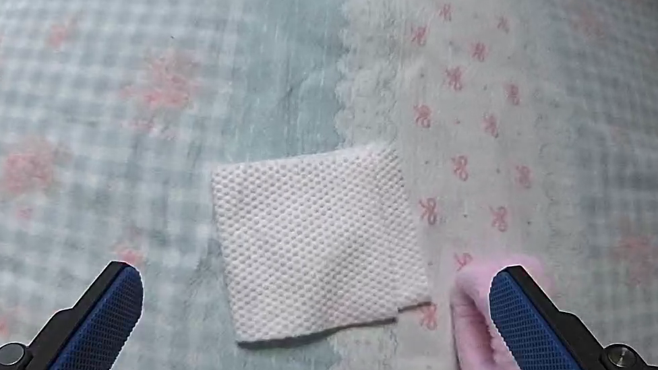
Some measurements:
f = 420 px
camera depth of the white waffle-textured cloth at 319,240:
21.9 centimetres
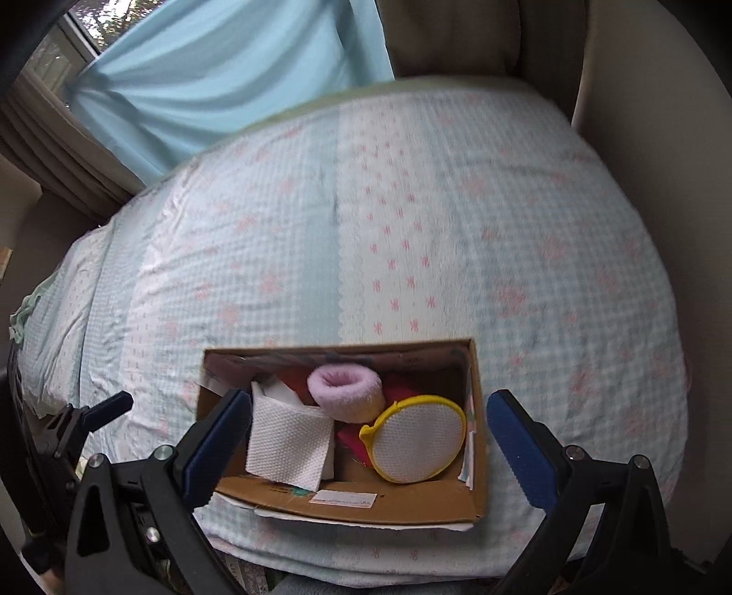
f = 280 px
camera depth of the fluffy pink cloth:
25.5 centimetres
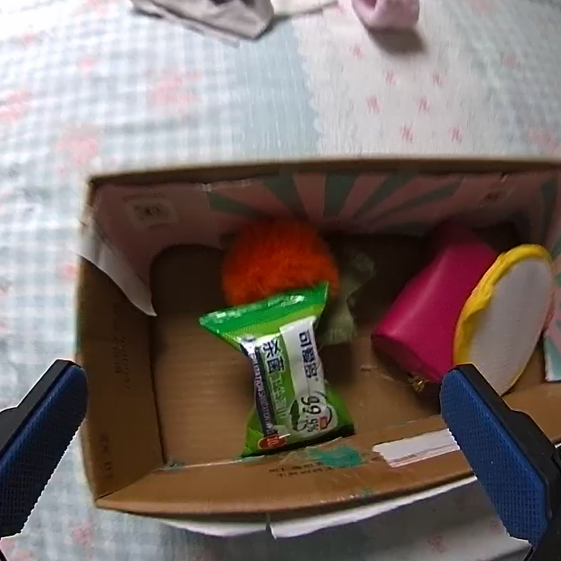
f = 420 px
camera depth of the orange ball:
24.2 centimetres
